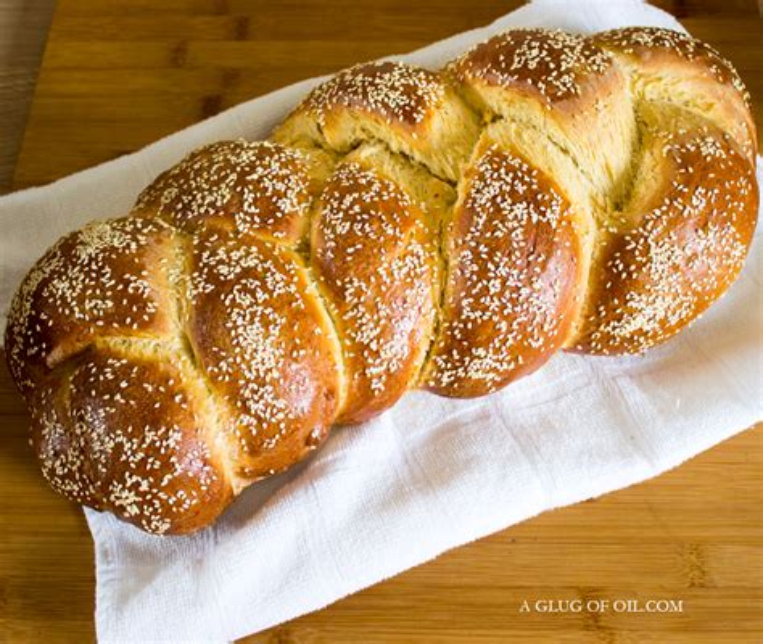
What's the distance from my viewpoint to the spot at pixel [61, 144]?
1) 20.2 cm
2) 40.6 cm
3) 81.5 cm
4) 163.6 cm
3

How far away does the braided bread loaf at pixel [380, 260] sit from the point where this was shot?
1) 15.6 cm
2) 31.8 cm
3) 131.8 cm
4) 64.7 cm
4

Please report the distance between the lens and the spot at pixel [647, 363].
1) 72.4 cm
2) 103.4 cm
1

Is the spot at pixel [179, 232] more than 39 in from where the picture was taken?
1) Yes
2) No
2

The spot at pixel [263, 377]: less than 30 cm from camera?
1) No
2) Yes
1

